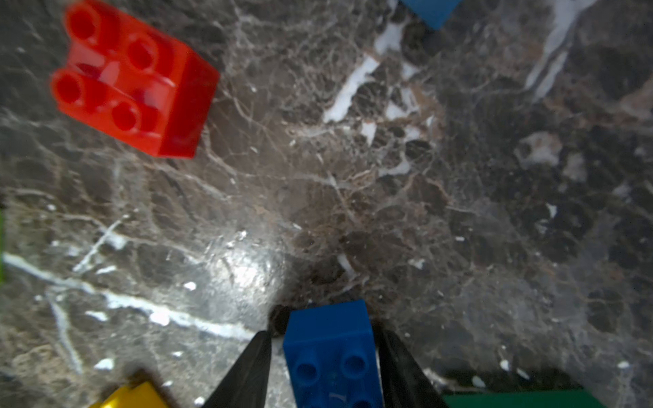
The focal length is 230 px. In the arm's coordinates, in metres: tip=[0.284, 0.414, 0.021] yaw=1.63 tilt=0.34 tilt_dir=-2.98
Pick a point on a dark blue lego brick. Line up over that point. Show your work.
Dark blue lego brick: pixel (329, 353)
Going straight down, the gripper lands at: (324, 340)
Offset right in the picture ≈ 0.002 m
Offset up in the picture ≈ 0.007 m, ignoring height (the point only appears below the landing spot because of the viewpoint)
Picture right, in the arm's axes = (cos(yaw), sin(yaw)) = (cos(1.63), sin(1.63)) = (-0.059, 0.998)
Picture up, in the arm's axes = (-sin(yaw), cos(yaw)) = (-0.998, -0.059)
Move = offset right · picture right + offset up · picture up = 0.002 · (-0.059, 0.998) + 0.007 · (-0.998, -0.059) = (-0.007, 0.002) m
New position = tip + move = (0.284, 0.414) + (-0.007, 0.002) = (0.277, 0.416) m
Distance to move = √((-0.007)² + 0.002²) = 0.007 m
Lined up before moving (within 0.02 m)? 0.007 < 0.02, so yes
